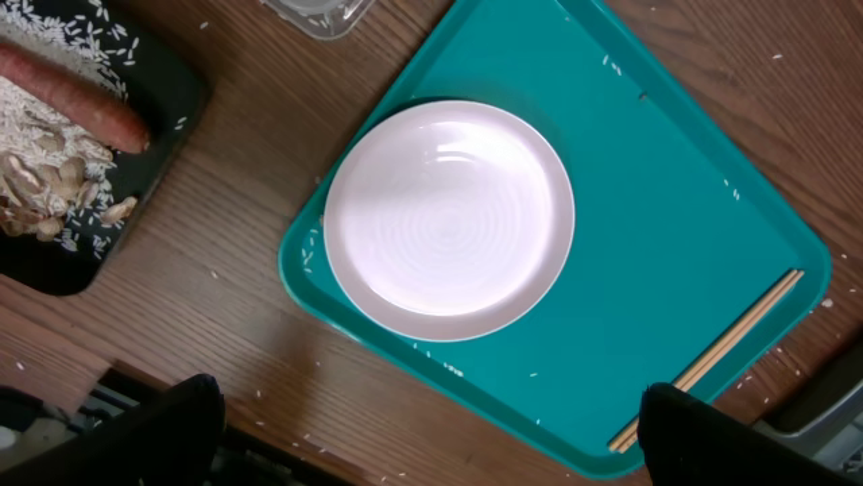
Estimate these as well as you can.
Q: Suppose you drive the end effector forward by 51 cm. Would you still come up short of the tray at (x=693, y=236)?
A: no
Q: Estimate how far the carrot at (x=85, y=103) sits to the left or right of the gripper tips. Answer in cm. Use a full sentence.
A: Seen from the wrist camera, the carrot at (x=85, y=103) is offset from the fingertips by 21 cm left.
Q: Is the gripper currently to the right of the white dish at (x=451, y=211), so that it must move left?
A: no
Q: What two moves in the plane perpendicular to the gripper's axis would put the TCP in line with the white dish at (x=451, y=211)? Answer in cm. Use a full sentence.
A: The in-plane displacement from the gripper axis to the white dish at (x=451, y=211) amounts to 1 cm right and 5 cm down.
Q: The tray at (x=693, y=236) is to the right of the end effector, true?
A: yes
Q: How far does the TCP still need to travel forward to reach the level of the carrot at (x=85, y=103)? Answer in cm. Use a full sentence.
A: Ignoring sideways offset, the carrot at (x=85, y=103) is ahead of the fingertips along the approach axis by 20 cm.
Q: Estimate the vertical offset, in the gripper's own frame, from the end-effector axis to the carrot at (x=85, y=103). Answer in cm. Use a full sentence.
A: For the arm to point straight at the carrot at (x=85, y=103), its up/down shift in the gripper's frame is 3 cm up.
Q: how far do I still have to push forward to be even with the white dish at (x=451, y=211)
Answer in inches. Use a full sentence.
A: The remaining forward travel before the fingers are even with the white dish at (x=451, y=211) is 10 in.
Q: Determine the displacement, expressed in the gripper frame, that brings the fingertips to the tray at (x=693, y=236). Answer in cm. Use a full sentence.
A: The hand-frame displacement from the fingertips to the tray at (x=693, y=236) is 22 cm right, 9 cm down and 27 cm forward.
